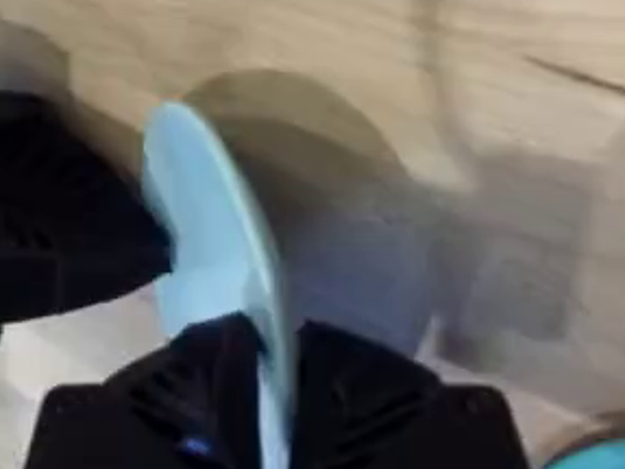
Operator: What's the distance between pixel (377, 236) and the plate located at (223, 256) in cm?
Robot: 4.4 centimeters
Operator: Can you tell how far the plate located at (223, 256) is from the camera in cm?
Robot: 21.7 centimeters
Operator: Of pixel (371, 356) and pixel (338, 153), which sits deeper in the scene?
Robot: Pixel (338, 153)
